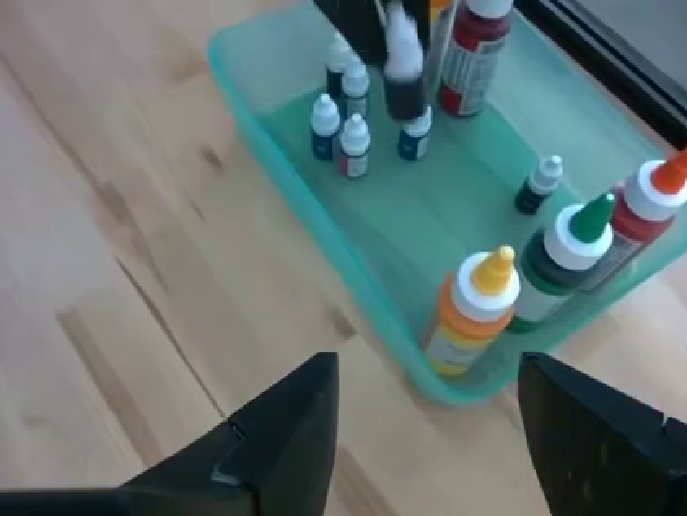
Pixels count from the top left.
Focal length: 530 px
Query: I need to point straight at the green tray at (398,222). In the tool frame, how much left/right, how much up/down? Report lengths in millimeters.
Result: It's 8 millimeters to the left and 21 millimeters down.
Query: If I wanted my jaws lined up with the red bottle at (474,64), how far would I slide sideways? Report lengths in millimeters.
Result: Just about 41 millimeters to the right.
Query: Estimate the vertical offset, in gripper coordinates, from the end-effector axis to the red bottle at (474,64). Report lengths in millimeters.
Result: The up/down offset of the red bottle at (474,64) from the tool axis, in the gripper frame, is 74 millimeters up.
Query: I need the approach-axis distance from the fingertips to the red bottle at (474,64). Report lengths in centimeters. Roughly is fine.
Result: Estimated 27 centimeters.
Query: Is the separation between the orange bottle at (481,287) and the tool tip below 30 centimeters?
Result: Yes.
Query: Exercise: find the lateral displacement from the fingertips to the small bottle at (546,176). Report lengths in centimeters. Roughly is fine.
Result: Best guess: 8 centimeters to the right.
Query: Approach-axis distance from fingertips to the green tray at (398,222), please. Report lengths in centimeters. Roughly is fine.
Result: Something like 24 centimeters.
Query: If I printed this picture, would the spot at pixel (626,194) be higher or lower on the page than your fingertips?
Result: The spot at pixel (626,194) is higher in the picture.
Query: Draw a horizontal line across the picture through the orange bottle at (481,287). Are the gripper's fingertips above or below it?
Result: In the picture, the gripper's fingertips are below the orange bottle at (481,287).
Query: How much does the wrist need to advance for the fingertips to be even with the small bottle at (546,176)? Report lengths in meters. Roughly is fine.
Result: About 0.22 meters along the axis.
